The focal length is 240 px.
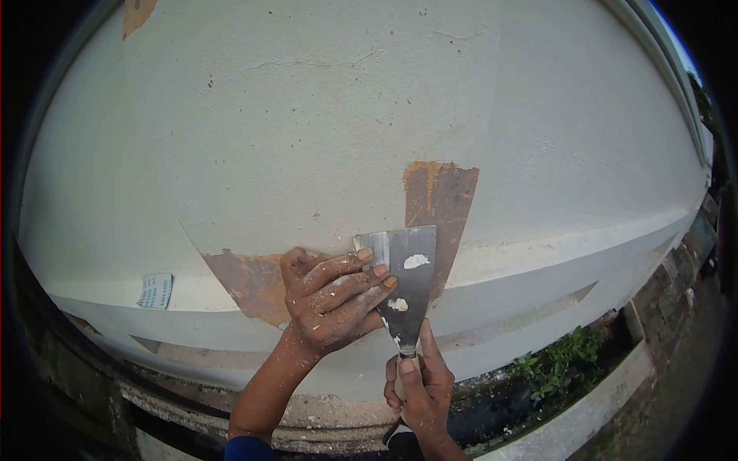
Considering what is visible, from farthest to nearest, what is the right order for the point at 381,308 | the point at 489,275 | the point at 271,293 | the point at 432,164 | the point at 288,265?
the point at 489,275 → the point at 271,293 → the point at 381,308 → the point at 288,265 → the point at 432,164

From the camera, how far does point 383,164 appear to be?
0.160 metres

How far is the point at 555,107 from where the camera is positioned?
18.0cm

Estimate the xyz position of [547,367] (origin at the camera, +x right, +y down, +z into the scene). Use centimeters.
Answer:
(163.3, 120.9, 154.8)

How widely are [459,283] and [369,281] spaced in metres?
0.152

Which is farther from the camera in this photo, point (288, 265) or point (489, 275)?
point (489, 275)

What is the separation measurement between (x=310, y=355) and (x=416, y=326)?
11.4cm

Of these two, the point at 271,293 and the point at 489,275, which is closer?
the point at 271,293

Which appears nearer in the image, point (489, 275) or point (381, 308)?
point (381, 308)

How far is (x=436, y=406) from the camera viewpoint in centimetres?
18.5

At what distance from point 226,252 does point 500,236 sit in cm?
36.1

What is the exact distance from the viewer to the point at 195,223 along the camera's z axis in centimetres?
16.7

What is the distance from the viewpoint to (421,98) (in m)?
0.128

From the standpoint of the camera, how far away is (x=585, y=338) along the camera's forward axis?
142.7 cm

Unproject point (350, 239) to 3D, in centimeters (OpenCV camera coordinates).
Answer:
(-2.1, -0.1, 20.4)

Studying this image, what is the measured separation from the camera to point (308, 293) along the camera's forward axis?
7.21 inches

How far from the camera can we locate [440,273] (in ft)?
0.851

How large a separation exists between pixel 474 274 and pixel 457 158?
190 millimetres

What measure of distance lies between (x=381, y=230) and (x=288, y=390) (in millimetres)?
225

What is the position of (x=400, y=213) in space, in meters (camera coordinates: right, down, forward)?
(0.020, -0.022, 0.193)

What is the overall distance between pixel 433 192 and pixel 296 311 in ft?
0.480

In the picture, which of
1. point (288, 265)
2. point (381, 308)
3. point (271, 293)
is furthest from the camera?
point (271, 293)

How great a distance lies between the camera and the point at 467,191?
18.5 cm
